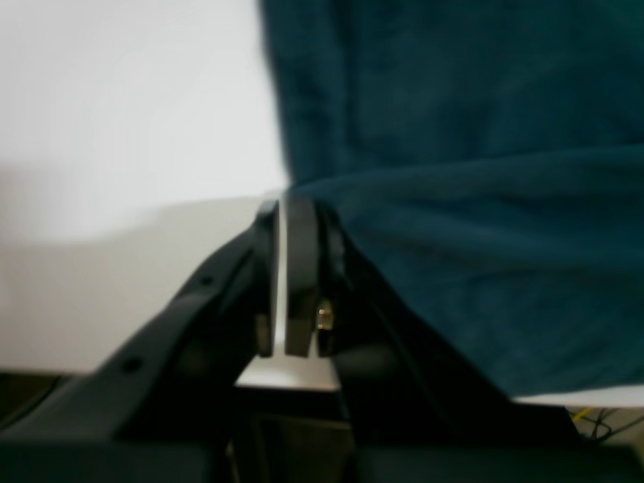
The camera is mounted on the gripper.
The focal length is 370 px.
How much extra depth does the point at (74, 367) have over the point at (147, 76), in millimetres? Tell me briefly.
by 63 millimetres
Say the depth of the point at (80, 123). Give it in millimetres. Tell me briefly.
Depth: 145 millimetres.
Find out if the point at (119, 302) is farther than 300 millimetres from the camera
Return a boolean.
False
